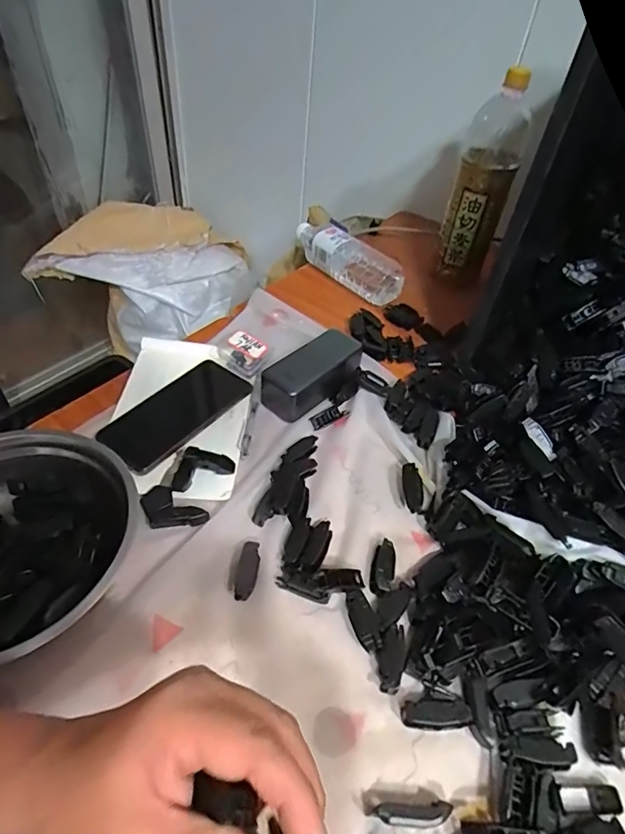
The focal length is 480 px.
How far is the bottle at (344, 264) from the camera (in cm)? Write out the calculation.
Endpoints: (296, 230), (401, 293)
True span ≈ 19.3 cm
Apparent span = √((401 − 296)² + (293 − 230)²) = 122 px
Depth = focal length × true span / apparent span = 480 × 19.3 / 122 = 75.9 cm
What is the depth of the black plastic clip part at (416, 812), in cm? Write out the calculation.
Endpoints: (371, 813), (452, 810)
True span ≈ 5.4 cm
Apparent span = √((452 − 371)² + (813 − 810)²) = 81 px
Depth = focal length × true span / apparent span = 480 × 5.4 / 81 = 32.0 cm
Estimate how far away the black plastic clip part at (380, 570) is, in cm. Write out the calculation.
Endpoints: (385, 538), (380, 596)
True span ≈ 5.3 cm
Apparent span = √((385 − 380)² + (596 − 538)²) = 58 px
Depth = focal length × true span / apparent span = 480 × 5.3 / 58 = 43.9 cm
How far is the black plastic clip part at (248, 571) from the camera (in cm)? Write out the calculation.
Endpoints: (251, 541), (241, 601)
True span ≈ 5.4 cm
Apparent span = √((251 − 241)² + (601 − 541)²) = 61 px
Depth = focal length × true span / apparent span = 480 × 5.4 / 61 = 42.5 cm
